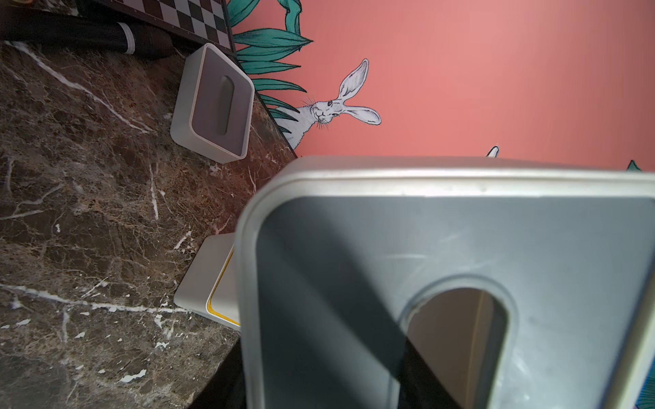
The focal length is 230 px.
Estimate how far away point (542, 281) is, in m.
0.070
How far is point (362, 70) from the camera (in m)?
0.547
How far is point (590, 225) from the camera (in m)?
0.065
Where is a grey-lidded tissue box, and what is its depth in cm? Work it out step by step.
Position in the image: (210, 125)
Edge pixels: (205, 156), (227, 56)
Span in the image = √((227 - 205)² + (156 - 56)²) = 102 px
True span ≈ 19.1 cm
Depth = focal length × true span / span in the image = 230 × 19.1 / 102 = 43.1 cm
